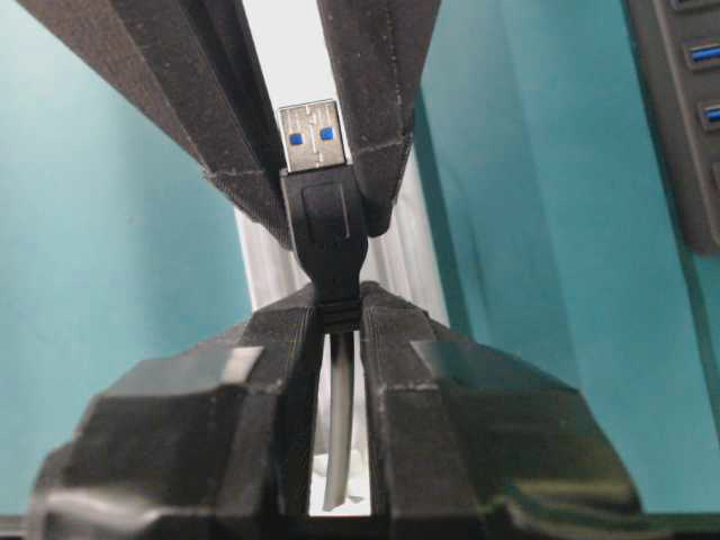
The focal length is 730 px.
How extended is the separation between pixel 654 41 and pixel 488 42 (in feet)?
0.188

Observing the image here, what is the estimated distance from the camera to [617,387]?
25.4cm

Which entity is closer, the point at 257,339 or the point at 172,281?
the point at 257,339

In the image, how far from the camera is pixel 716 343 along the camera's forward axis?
256mm

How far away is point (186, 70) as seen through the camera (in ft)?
0.320

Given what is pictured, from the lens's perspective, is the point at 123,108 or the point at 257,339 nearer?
the point at 257,339

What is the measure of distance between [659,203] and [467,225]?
0.069m

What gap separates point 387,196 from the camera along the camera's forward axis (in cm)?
14.9

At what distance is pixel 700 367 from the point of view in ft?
0.835

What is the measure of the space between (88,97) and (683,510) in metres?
0.253

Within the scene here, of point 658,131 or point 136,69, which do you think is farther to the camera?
point 658,131

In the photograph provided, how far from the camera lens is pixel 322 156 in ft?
0.473

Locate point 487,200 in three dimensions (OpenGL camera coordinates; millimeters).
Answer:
(47, 28, -259)

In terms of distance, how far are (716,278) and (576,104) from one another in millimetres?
79

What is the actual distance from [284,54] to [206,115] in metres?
0.144

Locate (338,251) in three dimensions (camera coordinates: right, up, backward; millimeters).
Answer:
(-4, 6, -149)

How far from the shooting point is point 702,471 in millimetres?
251

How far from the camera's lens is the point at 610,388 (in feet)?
0.834

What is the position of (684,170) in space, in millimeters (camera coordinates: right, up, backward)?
(113, 38, -251)

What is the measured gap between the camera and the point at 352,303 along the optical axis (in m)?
0.154
